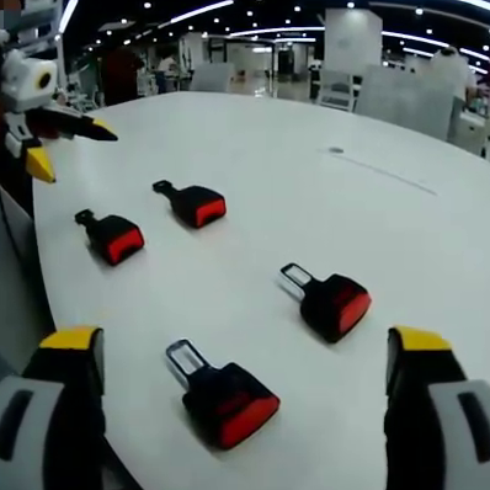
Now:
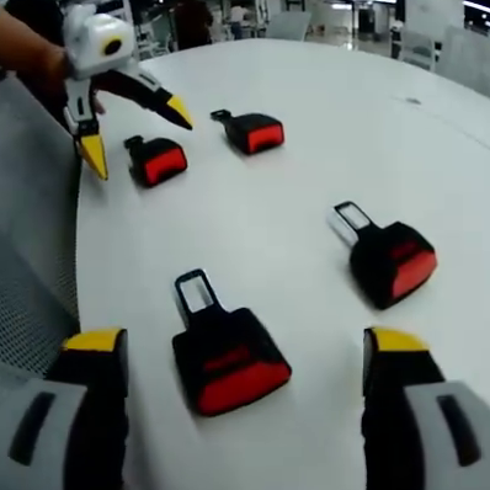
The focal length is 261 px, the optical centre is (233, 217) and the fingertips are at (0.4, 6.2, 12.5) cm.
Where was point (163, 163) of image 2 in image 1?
[123, 243]
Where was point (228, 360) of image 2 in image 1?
[235, 403]
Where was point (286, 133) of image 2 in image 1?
[226, 204]
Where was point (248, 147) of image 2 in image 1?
[195, 221]
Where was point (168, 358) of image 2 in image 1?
[178, 414]
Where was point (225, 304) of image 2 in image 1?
[214, 364]
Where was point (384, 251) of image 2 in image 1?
[328, 300]
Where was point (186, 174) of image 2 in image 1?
[145, 252]
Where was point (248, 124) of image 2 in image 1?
[194, 200]
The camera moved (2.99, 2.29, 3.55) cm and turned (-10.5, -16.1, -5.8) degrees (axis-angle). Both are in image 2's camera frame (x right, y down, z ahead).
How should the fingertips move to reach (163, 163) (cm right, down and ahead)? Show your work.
In image 1: (123, 243)
Lens distortion: too large to triangulate
Estimated depth: about 25.3 cm
Right of the camera: about -7.2 cm
Down from the camera: about -5.5 cm
From the fingertips = (right, down, depth) - fingertips = (-7.2, -5.5, 25.3) - (0.4, 6.2, 12.5) = (-7.6, -11.7, 12.8) cm
Between the fingers? no
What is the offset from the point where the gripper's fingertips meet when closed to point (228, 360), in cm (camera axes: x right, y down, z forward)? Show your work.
In image 1: (235, 403)
Lens distortion: too large to triangulate
Estimated depth: about 10.6 cm
Right of the camera: about -0.2 cm
Down from the camera: about 6.5 cm
From the fingertips = (right, down, depth) - fingertips = (-0.2, 6.5, 10.6) - (0.4, 6.2, 12.5) = (-0.6, 0.3, -1.9) cm
Between the fingers? yes
